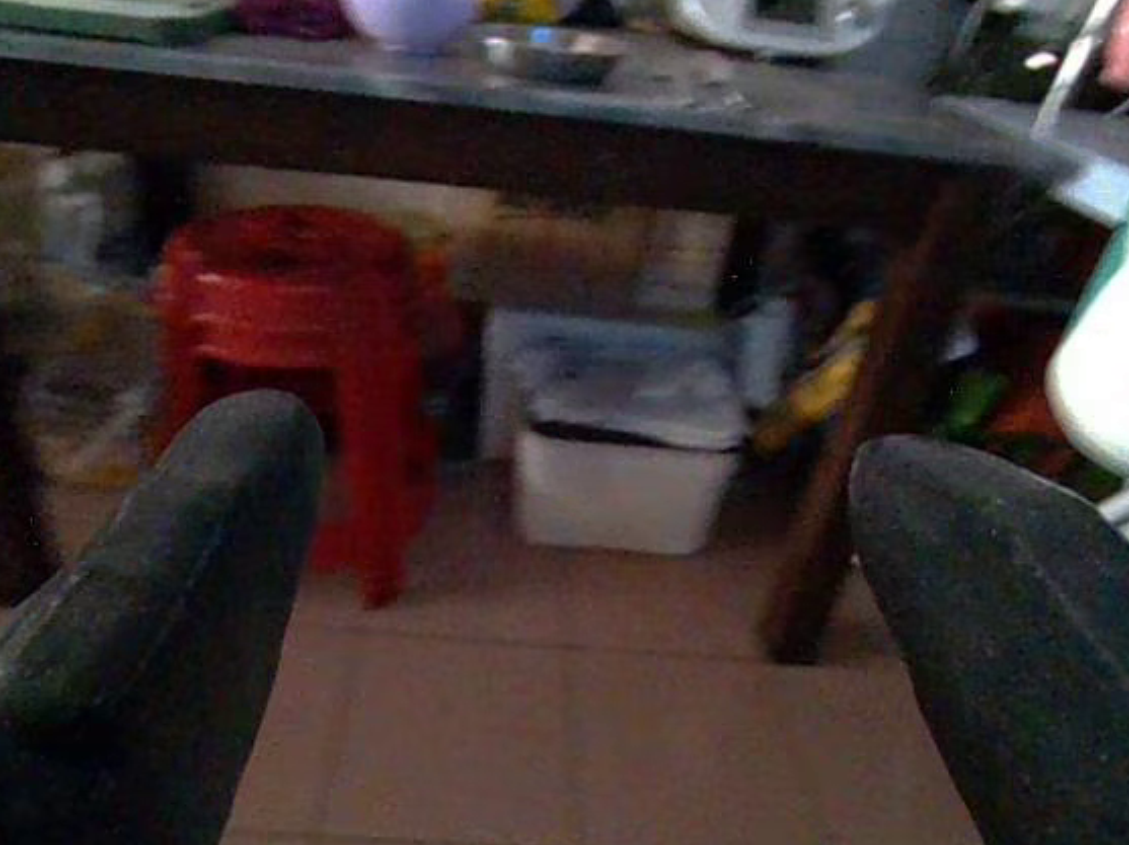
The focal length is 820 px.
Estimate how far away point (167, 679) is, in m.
0.06
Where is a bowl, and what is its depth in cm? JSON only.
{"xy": [412, 13], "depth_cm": 77.2}
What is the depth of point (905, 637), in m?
0.09
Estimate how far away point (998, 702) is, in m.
0.07
